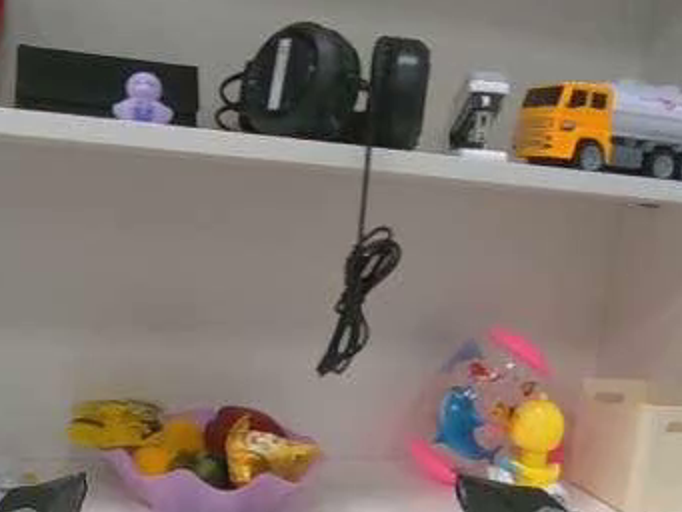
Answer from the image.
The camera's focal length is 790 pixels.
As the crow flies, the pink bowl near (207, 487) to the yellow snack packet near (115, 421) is 5.3 in.
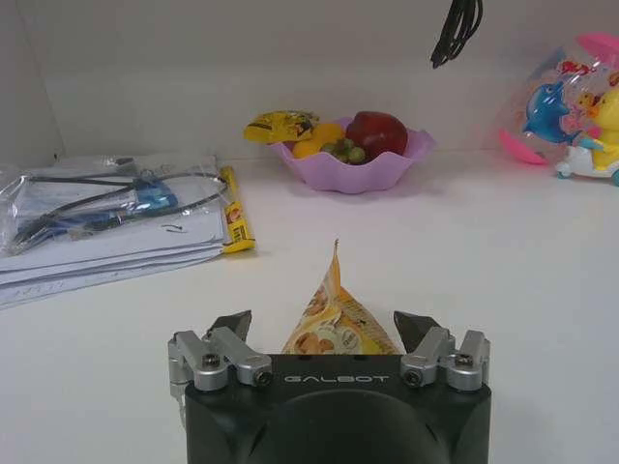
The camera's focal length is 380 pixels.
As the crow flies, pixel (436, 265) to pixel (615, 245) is 7.1 in.
